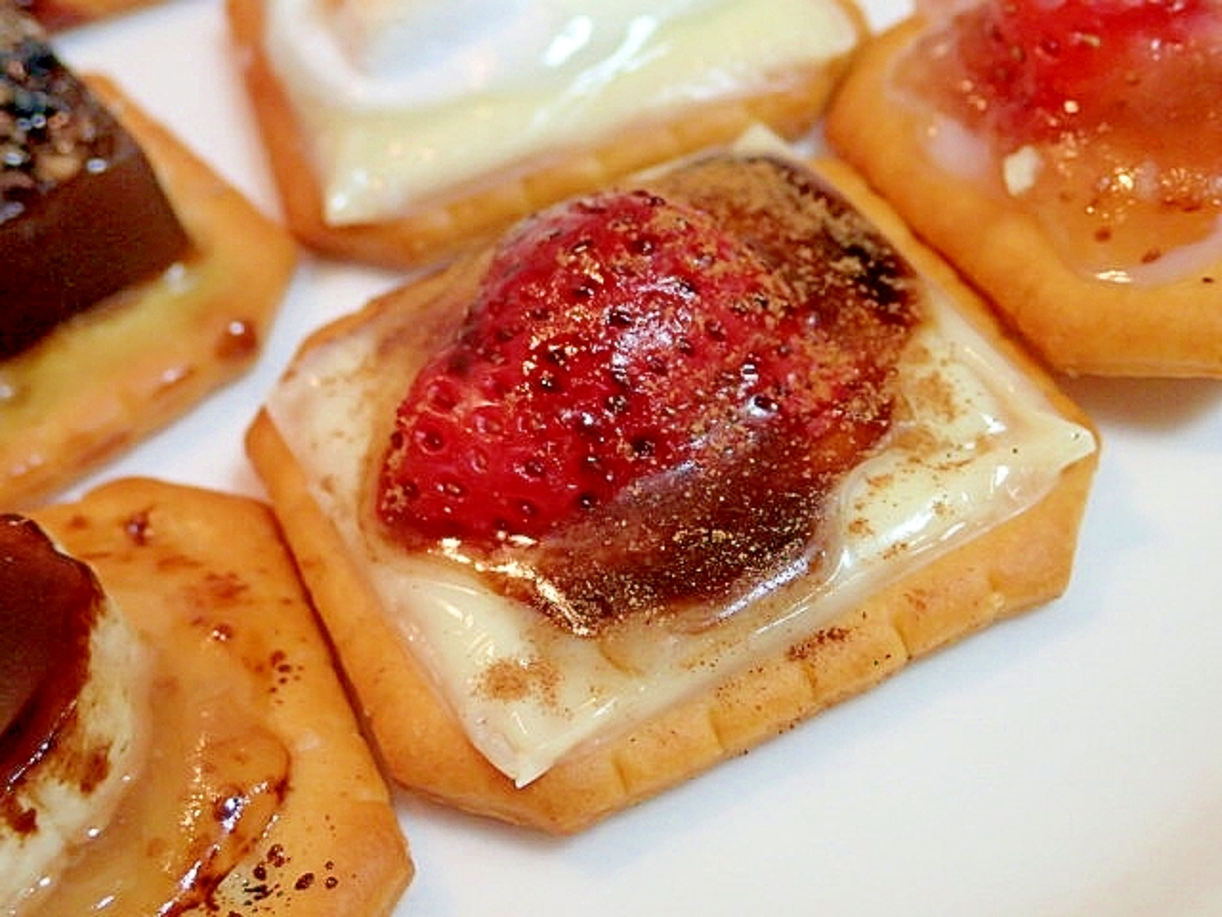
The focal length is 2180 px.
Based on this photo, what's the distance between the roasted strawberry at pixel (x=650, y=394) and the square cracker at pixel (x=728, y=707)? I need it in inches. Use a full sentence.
The actual distance between the roasted strawberry at pixel (x=650, y=394) and the square cracker at pixel (x=728, y=707) is close to 0.8 in.

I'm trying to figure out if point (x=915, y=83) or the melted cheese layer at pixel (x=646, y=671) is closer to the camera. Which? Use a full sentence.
In the depth comparison of point (x=915, y=83) and the melted cheese layer at pixel (x=646, y=671), the closer one is the melted cheese layer at pixel (x=646, y=671).

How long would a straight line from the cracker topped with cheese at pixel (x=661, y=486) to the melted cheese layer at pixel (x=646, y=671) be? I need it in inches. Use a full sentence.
The Euclidean distance from the cracker topped with cheese at pixel (x=661, y=486) to the melted cheese layer at pixel (x=646, y=671) measures 0.5 in.

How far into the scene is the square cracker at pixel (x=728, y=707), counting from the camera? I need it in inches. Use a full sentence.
The square cracker at pixel (x=728, y=707) is at a depth of 5.7 in.

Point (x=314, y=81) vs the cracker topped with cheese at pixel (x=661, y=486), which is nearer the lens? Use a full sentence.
Between point (x=314, y=81) and the cracker topped with cheese at pixel (x=661, y=486), the one more in the foreground is the cracker topped with cheese at pixel (x=661, y=486).

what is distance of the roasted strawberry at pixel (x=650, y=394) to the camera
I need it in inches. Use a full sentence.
The distance from the camera to the roasted strawberry at pixel (x=650, y=394) comes out to 5.7 in.

